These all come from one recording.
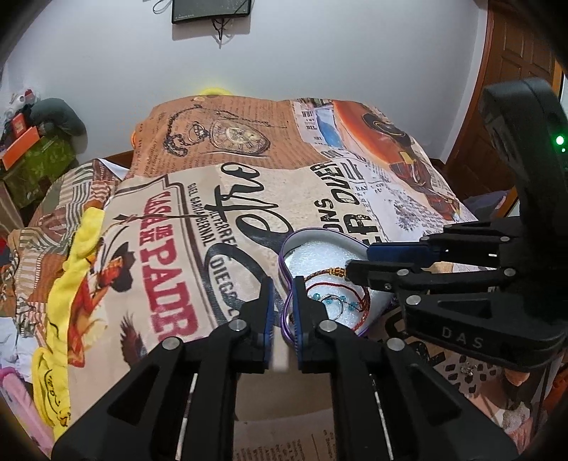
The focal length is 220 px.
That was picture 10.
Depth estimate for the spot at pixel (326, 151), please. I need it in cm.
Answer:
The spot at pixel (326, 151) sits about 40.9 centimetres away.
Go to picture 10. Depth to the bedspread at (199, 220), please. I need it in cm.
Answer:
Maybe 22.7 centimetres.
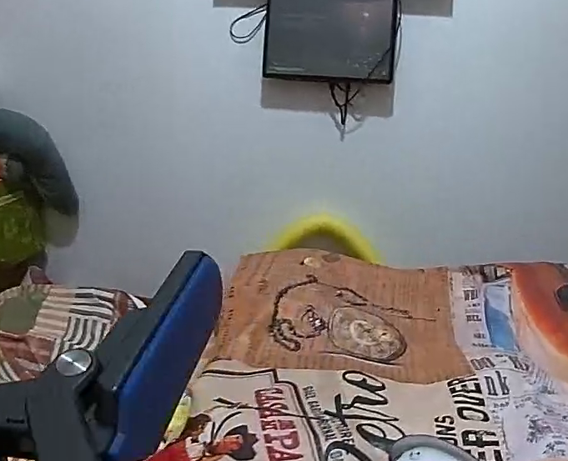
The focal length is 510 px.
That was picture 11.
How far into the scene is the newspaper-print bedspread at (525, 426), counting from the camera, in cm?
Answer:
Maybe 52.5 centimetres.
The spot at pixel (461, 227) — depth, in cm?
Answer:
I'd estimate 162.7 centimetres.
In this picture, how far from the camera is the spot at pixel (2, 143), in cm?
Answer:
That's 145.3 centimetres.
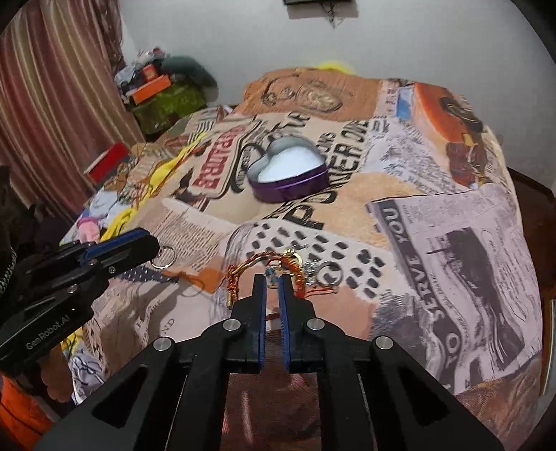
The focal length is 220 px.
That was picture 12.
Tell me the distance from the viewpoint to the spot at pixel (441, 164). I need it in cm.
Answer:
The spot at pixel (441, 164) sits about 28.6 centimetres away.
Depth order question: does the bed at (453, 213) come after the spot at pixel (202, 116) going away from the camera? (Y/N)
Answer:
N
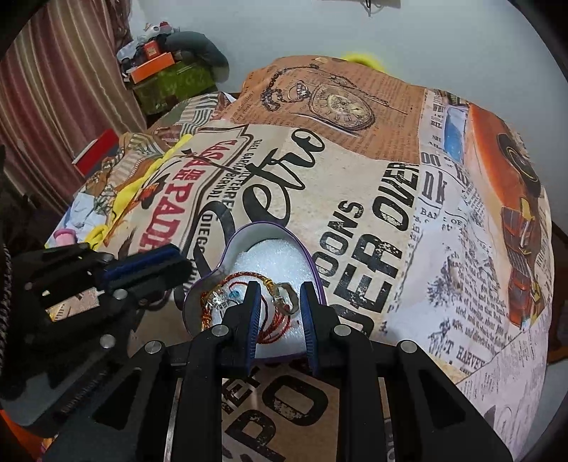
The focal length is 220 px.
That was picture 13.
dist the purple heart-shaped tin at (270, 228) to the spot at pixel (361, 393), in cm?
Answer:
About 12.9 centimetres apart.
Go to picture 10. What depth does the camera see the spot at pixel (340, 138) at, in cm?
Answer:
Around 53.8 centimetres.
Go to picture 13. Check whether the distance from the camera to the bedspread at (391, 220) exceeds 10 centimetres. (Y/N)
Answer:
Y
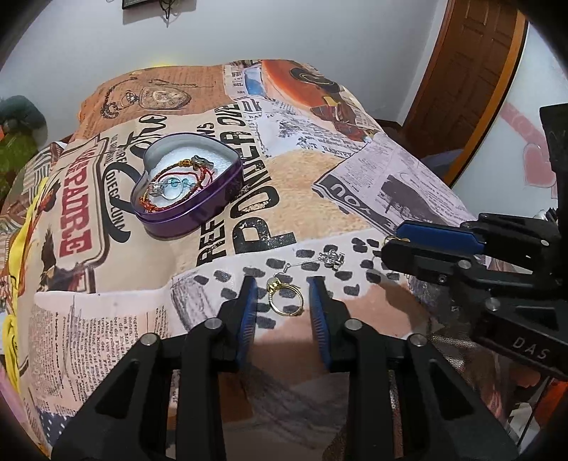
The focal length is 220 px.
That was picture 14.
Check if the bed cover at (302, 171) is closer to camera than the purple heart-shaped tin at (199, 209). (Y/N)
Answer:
N
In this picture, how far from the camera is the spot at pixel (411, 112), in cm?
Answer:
I'd estimate 163.3 centimetres.
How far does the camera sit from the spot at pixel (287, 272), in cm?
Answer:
The depth is 13.1 centimetres.
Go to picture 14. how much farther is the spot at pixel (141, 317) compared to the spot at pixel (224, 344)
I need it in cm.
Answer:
My estimate is 4.8 centimetres.
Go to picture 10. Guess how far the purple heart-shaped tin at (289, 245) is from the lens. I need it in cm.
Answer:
It's about 18.1 centimetres away.
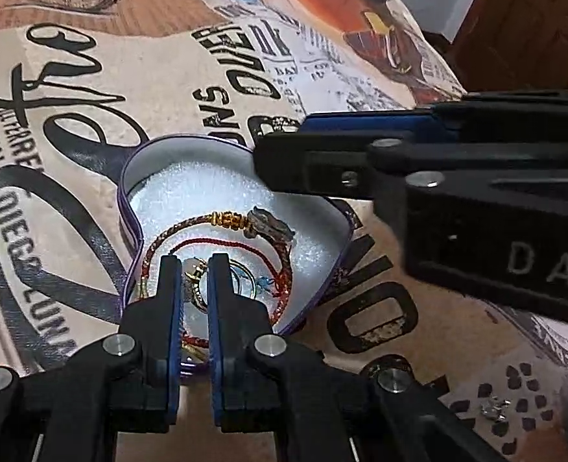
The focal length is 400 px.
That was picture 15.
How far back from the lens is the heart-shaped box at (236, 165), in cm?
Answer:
Maybe 18.0 centimetres.
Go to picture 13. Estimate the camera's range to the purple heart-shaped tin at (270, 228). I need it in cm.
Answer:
Roughly 16.2 centimetres.
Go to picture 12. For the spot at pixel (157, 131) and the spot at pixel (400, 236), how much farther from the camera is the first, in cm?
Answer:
The gap is 125.7 centimetres.
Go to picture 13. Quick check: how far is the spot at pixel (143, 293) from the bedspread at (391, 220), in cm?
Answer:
Just about 19.8 centimetres.
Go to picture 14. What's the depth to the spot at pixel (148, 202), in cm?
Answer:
Roughly 15.8 centimetres from the viewpoint.
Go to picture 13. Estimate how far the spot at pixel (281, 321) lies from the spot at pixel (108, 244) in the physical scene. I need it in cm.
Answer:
They're about 29.4 centimetres apart.
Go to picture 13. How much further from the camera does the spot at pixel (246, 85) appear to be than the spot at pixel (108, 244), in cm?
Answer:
16.5 centimetres behind.
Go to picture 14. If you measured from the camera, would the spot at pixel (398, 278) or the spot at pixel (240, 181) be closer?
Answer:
That's the spot at pixel (398, 278).
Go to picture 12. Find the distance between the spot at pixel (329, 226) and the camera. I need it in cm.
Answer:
20.1 centimetres or so.
